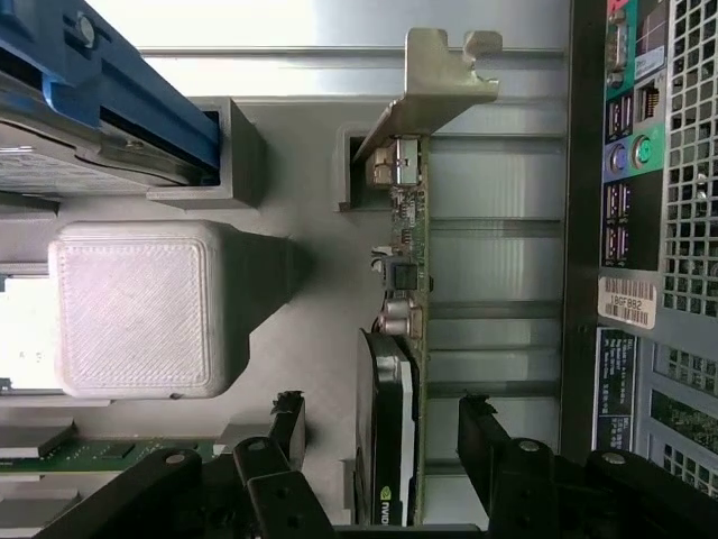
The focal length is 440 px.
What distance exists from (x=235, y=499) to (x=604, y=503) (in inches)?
2.93

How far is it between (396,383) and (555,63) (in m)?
0.171

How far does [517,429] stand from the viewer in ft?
0.722

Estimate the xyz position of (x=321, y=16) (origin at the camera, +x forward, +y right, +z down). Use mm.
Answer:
(205, -17, -121)

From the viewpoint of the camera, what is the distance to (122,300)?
2.65 inches

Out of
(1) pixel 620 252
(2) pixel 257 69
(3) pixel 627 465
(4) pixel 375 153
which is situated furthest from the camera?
(2) pixel 257 69

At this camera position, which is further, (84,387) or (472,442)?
(472,442)

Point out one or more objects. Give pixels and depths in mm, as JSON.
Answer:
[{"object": "gpu", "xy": [403, 281], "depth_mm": 138}, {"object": "silver bracket", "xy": [432, 90], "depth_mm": 86}, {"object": "white block", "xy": [139, 309], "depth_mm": 67}]

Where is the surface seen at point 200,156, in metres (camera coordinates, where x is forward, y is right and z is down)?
(0.150, -0.054, -0.040)

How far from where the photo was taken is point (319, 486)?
0.218m

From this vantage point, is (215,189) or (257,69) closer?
(215,189)

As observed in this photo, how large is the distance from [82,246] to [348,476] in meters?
0.173

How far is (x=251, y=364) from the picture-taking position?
21.3 cm

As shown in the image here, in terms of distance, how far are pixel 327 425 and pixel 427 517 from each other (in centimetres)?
7.2

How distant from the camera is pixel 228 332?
7.1 cm

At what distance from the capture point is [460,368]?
0.219 meters

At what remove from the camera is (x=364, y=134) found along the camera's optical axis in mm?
167

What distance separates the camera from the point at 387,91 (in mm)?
208
